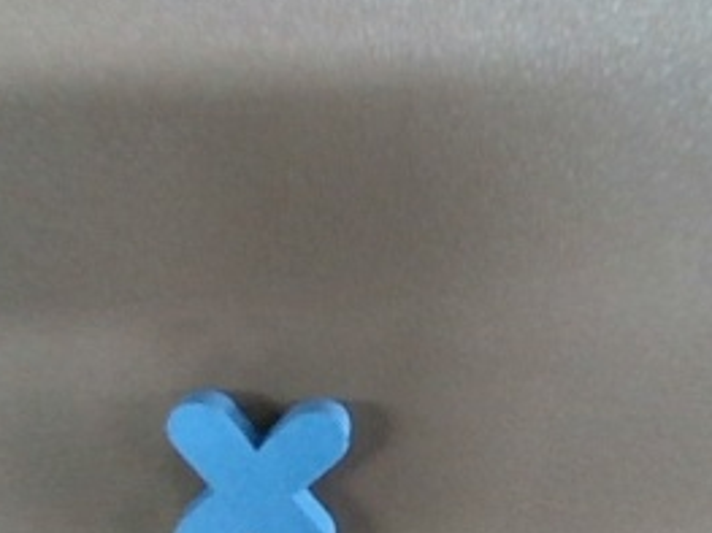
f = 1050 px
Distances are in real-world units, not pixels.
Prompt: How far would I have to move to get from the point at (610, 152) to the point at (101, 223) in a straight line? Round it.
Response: Approx. 3 inches

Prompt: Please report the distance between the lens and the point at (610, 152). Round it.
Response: Approx. 5 inches

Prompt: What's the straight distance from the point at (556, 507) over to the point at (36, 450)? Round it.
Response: Approx. 3 inches

